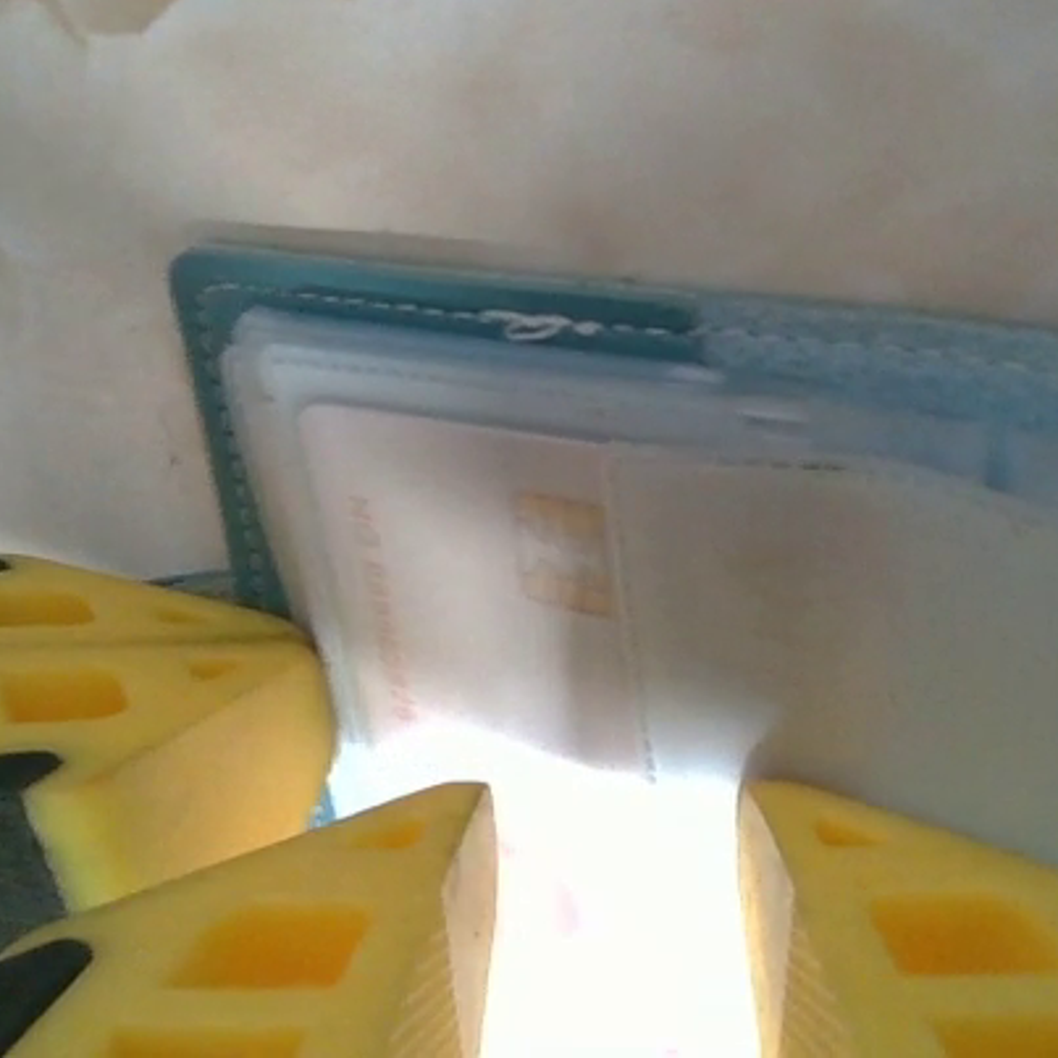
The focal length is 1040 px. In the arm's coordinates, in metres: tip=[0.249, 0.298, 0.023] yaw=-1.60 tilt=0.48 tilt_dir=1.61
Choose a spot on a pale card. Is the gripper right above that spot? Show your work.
Pale card: pixel (486, 589)
Spot straight below the gripper: (660, 769)
Gap right in the picture ≈ -0.019 m
Gap up in the picture ≈ 0.015 m
Picture right, in the arm's axes = (cos(yaw), sin(yaw)) = (cos(-1.60), sin(-1.60)) = (-0.029, -1.000)
Picture up, in the arm's axes = (-sin(yaw), cos(yaw)) = (1.000, -0.029)
Move = gap right * picture right + gap up * picture up = -0.019 * (-0.029, -1.000) + 0.015 * (1.000, -0.029) = (0.016, 0.019) m
Goal = tip + move = (0.249, 0.298) + (0.016, 0.019) = (0.265, 0.317) m
Distance to move = sqrt(0.016^2 + 0.019^2) = 0.025 m
Lined up (within 0.02 m)? 0.025 >= 0.02, so no
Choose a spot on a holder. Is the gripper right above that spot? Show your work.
Holder: pixel (434, 311)
Spot straight below the gripper: (660, 769)
Gap right in the picture ≈ -0.025 m
Gap up in the picture ≈ 0.041 m
Picture right, in the arm's axes = (cos(yaw), sin(yaw)) = (cos(-1.60), sin(-1.60)) = (-0.029, -1.000)
Picture up, in the arm's axes = (-sin(yaw), cos(yaw)) = (1.000, -0.029)
Move = gap right * picture right + gap up * picture up = -0.025 * (-0.029, -1.000) + 0.041 * (1.000, -0.029) = (0.042, 0.024) m
Goal = tip + move = (0.249, 0.298) + (0.042, 0.024) = (0.291, 0.322) m
Distance to move = sqrt(0.042^2 + 0.024^2) = 0.048 m
Lined up (within 0.02 m)? 0.048 >= 0.02, so no
